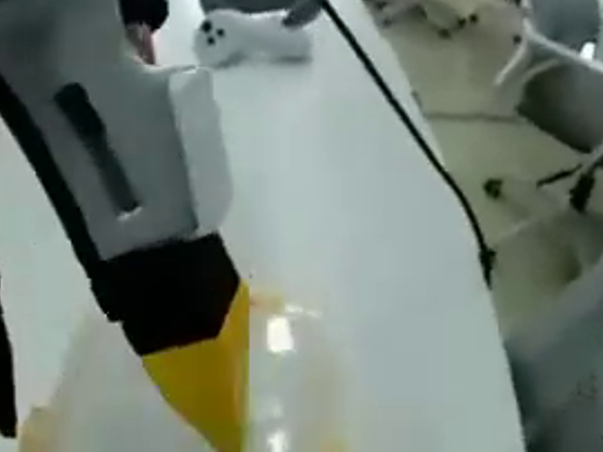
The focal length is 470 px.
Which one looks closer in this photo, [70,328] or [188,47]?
[70,328]

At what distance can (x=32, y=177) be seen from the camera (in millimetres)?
370

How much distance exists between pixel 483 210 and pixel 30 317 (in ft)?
4.777

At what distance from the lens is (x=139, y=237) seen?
83mm

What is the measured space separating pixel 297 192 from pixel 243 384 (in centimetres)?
24.9

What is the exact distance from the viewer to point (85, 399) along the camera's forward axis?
0.223 metres

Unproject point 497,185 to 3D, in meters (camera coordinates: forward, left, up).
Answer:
(1.526, -0.671, 0.158)

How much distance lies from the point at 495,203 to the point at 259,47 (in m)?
1.225

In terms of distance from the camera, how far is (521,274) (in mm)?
1277

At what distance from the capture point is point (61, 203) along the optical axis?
0.265 feet

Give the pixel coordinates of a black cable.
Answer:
(388, 94)

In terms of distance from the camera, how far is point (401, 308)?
27.1 centimetres

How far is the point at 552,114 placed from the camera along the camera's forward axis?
3.352 feet

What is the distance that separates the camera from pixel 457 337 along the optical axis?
0.842 ft

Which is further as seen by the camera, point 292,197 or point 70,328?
point 292,197

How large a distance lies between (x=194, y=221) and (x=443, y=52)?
264.3 centimetres

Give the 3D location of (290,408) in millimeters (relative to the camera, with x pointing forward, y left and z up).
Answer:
(225, 4, -91)

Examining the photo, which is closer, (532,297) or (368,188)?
(368,188)
